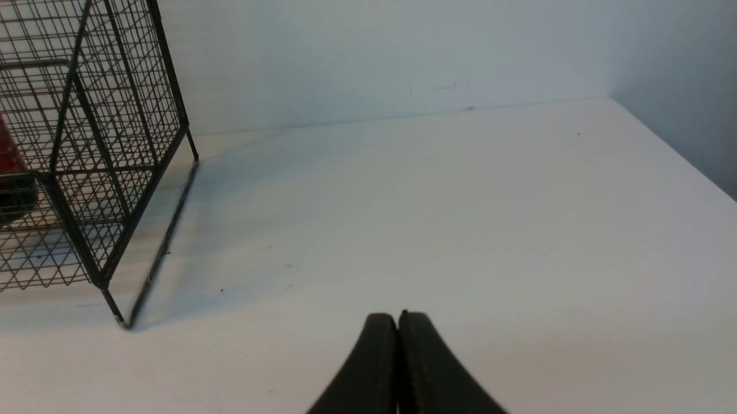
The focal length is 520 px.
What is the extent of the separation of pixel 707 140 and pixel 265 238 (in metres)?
0.576

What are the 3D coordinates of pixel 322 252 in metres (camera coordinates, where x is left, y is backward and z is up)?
(0.044, -0.405, -0.028)

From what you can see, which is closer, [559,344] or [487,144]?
[559,344]

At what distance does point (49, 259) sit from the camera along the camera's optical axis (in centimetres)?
41.6

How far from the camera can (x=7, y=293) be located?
1.272 feet

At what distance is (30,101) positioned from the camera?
0.532 meters

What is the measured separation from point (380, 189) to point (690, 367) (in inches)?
10.68

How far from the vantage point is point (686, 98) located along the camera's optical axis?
2.053ft

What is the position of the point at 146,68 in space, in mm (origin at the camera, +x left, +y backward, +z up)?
(219, -493, 139)

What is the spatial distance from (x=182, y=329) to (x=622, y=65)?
53.2 centimetres

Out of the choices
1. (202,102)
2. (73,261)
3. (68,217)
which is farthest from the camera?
(202,102)

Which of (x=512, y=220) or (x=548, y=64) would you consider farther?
(x=548, y=64)

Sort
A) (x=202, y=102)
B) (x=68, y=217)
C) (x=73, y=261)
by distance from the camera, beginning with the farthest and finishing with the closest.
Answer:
(x=202, y=102) > (x=73, y=261) > (x=68, y=217)

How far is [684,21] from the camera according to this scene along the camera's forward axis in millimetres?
569

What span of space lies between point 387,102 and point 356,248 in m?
0.238

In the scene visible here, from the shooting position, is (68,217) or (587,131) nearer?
(68,217)

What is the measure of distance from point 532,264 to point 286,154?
0.280 m

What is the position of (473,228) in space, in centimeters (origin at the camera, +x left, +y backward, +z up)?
(-7.5, -41.7, -1.0)

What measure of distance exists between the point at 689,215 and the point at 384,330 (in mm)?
393

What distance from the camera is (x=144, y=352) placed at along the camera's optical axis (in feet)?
1.100

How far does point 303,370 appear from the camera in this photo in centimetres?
31.5

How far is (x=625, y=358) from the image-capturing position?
1.010 feet

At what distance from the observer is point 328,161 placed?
520mm
